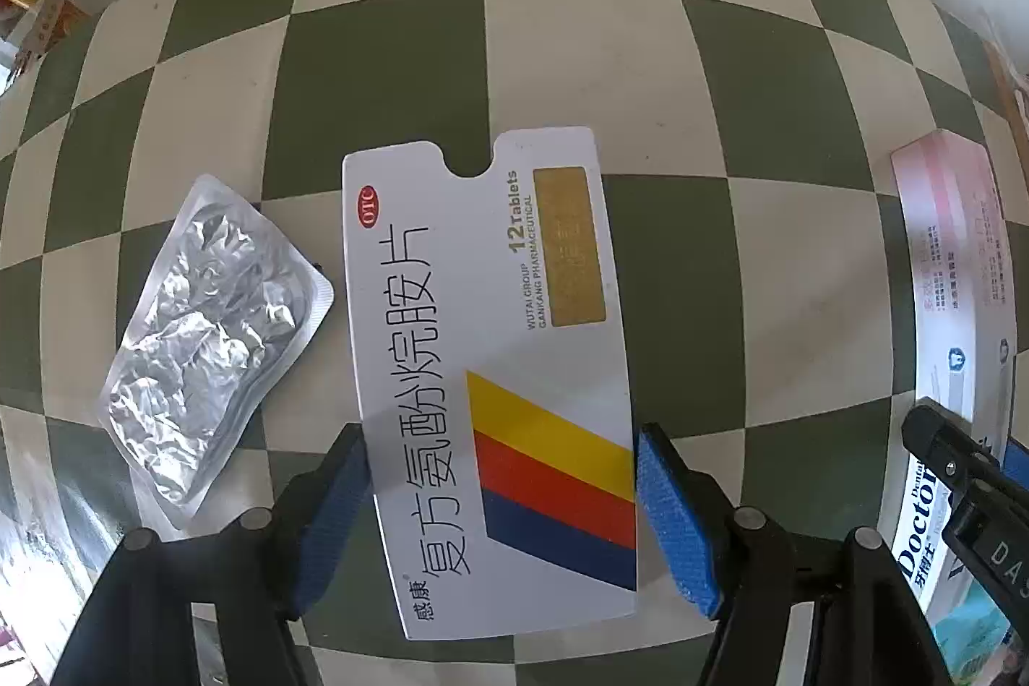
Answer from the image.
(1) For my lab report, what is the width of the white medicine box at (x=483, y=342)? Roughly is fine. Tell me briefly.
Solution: 79 mm wide.
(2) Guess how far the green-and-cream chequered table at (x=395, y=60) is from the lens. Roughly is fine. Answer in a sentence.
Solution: The depth is 132 mm.
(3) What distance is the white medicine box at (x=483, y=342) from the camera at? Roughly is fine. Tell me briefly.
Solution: Roughly 127 mm.
